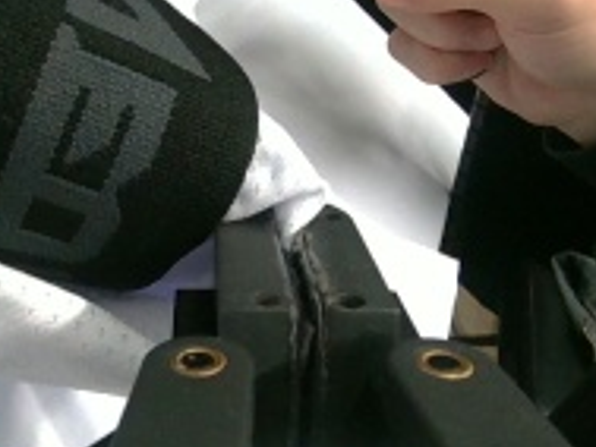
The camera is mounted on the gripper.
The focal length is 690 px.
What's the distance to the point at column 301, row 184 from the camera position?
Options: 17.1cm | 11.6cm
11.6cm

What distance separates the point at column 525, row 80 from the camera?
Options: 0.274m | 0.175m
0.274m

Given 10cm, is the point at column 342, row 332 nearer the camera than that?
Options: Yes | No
Yes

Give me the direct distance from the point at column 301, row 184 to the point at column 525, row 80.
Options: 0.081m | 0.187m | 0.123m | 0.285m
0.187m

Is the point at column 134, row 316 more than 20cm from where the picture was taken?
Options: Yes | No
No

